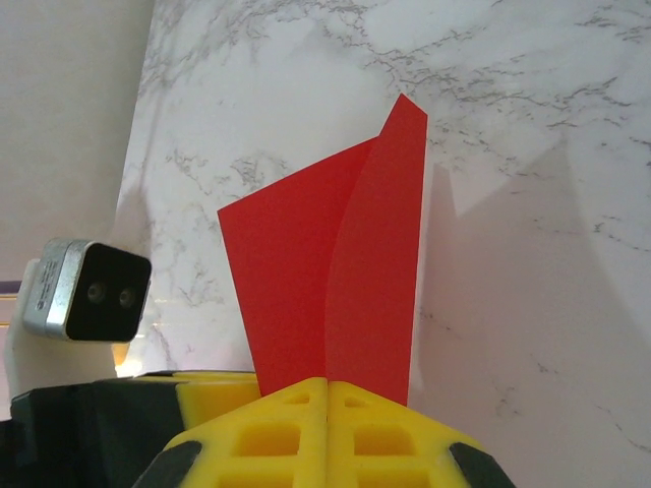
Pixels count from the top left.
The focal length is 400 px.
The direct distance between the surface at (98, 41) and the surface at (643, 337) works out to 65.6cm.
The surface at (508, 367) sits 14.7cm from the camera.
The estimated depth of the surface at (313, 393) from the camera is 8.1cm.
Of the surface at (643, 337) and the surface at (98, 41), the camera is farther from the surface at (98, 41).
